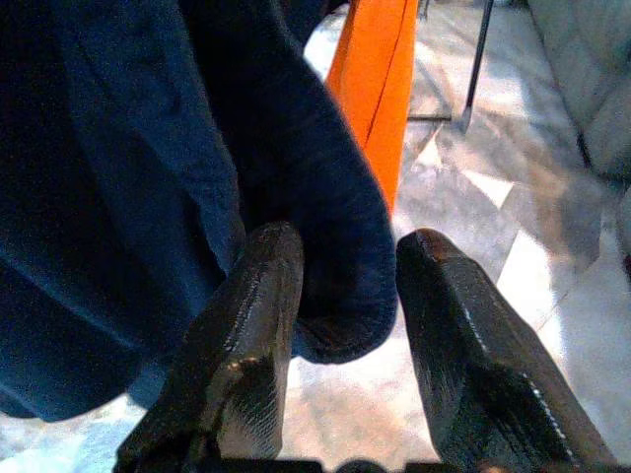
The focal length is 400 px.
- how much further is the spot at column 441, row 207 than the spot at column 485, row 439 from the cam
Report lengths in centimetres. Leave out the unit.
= 88.0
